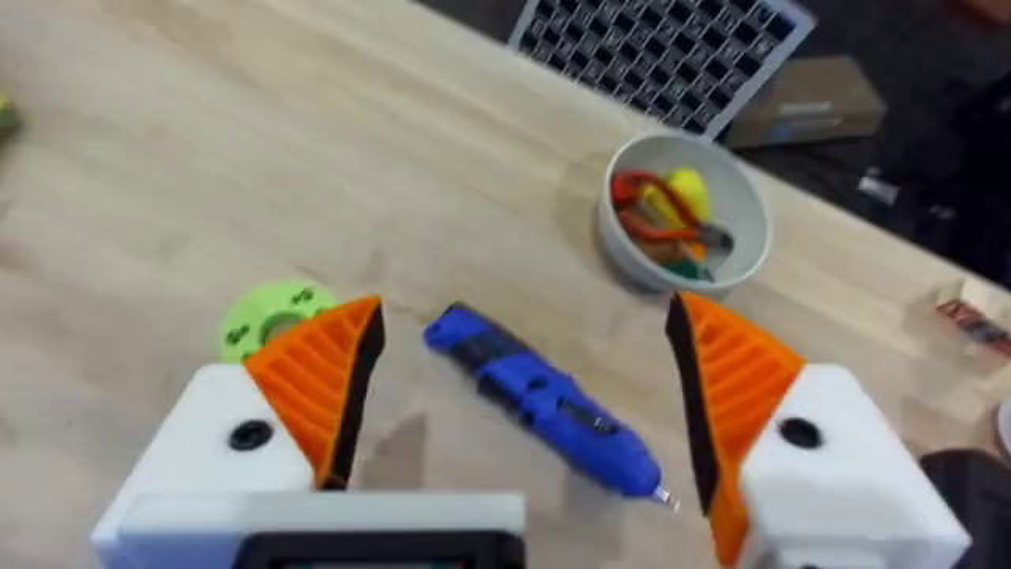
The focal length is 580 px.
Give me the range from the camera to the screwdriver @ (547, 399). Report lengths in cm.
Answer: 42.0 cm
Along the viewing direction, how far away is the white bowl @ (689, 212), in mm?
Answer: 496 mm
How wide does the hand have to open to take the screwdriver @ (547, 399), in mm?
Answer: 50 mm
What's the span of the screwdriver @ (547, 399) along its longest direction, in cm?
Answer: 22.7 cm
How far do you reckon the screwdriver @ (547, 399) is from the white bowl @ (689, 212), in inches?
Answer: 8.1 in
